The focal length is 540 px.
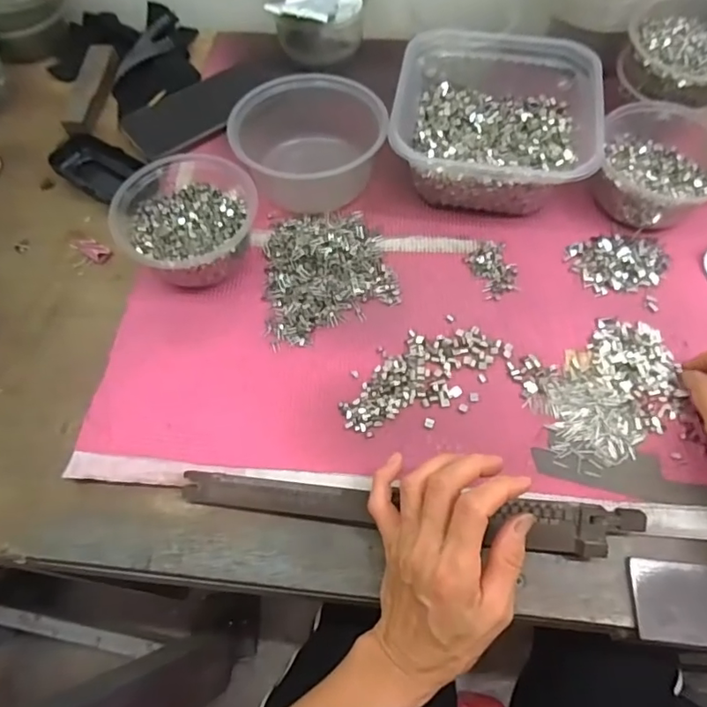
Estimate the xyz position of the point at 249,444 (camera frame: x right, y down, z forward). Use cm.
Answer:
(-7.8, 6.9, 40.9)

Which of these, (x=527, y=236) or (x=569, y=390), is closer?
(x=569, y=390)

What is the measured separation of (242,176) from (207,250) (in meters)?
0.07

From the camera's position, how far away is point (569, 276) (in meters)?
0.47

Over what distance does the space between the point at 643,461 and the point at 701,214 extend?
24.5cm

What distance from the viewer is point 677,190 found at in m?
0.47

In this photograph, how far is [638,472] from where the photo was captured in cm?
38.8

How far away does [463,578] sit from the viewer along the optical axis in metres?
0.30

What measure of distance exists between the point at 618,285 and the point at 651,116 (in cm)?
18.1

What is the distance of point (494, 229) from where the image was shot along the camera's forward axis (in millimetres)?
490

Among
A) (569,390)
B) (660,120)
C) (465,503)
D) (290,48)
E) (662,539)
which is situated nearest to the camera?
(465,503)

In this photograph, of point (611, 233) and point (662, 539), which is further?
point (611, 233)

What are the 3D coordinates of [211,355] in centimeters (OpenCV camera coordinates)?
(-11.6, 0.2, 44.2)

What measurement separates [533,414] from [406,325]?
0.12 meters

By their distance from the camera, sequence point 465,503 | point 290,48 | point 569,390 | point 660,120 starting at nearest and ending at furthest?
1. point 465,503
2. point 569,390
3. point 660,120
4. point 290,48

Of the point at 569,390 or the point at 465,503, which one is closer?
the point at 465,503

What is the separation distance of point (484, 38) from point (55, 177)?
1.436ft

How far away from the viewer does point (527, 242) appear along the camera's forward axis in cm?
48.4

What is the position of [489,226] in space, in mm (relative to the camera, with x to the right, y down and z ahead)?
(123, -115, 492)

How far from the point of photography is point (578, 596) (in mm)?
363

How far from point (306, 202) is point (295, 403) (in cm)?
19.7

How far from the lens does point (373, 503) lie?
0.35 m

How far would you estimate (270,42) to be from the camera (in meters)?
0.61
